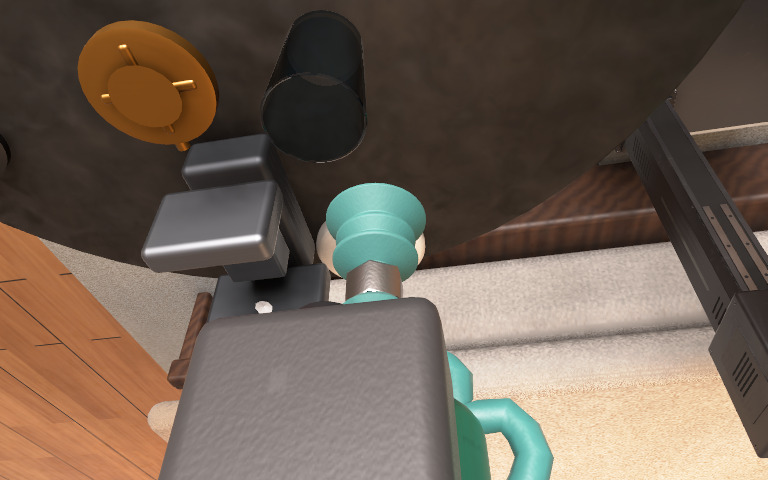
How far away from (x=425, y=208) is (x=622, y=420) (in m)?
1.11

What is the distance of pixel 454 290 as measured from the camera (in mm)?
1425

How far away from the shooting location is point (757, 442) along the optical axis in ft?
2.36

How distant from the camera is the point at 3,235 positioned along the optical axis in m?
1.77

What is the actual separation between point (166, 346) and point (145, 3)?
2.05 metres

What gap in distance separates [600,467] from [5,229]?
2002mm

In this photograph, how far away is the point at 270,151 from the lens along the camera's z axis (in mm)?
487

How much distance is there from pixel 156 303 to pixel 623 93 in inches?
74.94

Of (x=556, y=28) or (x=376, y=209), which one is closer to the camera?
(x=376, y=209)

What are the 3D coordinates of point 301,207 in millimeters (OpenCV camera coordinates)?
(-85, -34, 562)

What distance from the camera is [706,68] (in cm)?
105.4

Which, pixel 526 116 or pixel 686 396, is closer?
pixel 526 116

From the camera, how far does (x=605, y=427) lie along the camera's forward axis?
1.41 metres

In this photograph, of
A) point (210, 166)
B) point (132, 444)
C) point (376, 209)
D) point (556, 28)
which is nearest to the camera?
point (376, 209)

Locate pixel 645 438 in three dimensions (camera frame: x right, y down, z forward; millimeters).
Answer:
(706, 536, 1465)

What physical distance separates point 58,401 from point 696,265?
2823 mm

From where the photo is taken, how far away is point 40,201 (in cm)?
55.6

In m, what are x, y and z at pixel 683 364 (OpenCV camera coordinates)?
(0.674, 0.280, 1.221)

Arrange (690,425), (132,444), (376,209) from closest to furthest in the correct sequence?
(376,209)
(690,425)
(132,444)

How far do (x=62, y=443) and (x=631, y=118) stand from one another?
3.45 meters

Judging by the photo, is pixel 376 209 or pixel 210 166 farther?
pixel 210 166

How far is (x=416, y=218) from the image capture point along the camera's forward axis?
132mm

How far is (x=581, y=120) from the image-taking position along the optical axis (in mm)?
483
